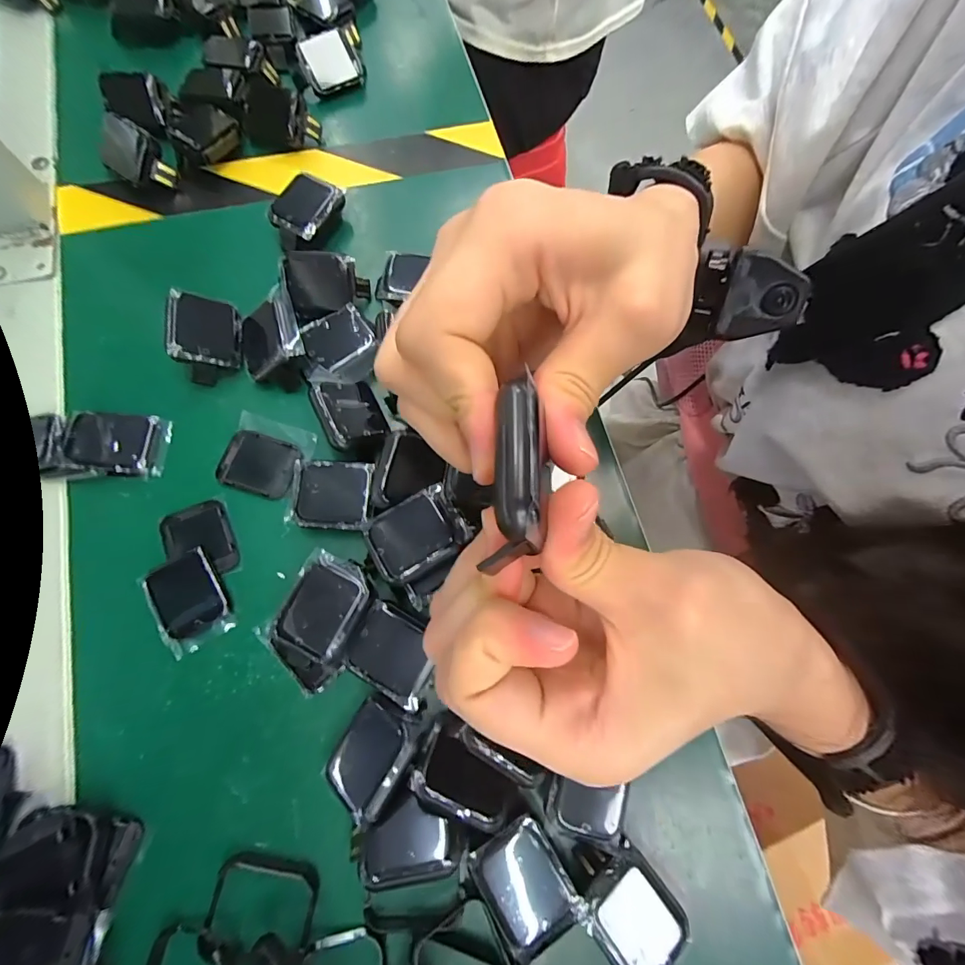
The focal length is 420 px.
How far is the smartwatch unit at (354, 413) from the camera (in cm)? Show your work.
Endpoints: (311, 387), (381, 446)
True span ≈ 5.1 cm
Span in pixels = √((381 − 311)² + (446 − 387)²) = 92 px
Depth = focal length × true span ÷ span in pixels = 420 × 5.1 ÷ 92 = 23.3 cm
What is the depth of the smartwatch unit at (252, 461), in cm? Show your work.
Endpoints: (223, 453), (295, 477)
True span ≈ 4.2 cm
Span in pixels = √((295 − 223)² + (477 − 453)²) = 76 px
Depth = focal length × true span ÷ span in pixels = 420 × 4.2 ÷ 76 = 23.2 cm
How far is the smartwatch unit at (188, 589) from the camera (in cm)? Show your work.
Endpoints: (167, 561), (207, 631)
True span ≈ 4.0 cm
Span in pixels = √((207 − 167)² + (631 − 561)²) = 81 px
Depth = focal length × true span ÷ span in pixels = 420 × 4.0 ÷ 81 = 20.7 cm
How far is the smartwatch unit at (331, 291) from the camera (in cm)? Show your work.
Endpoints: (285, 287), (369, 287)
True span ≈ 5.1 cm
Span in pixels = 369 − 285 = 84 px
Depth = focal length × true span ÷ span in pixels = 420 × 5.1 ÷ 84 = 25.5 cm
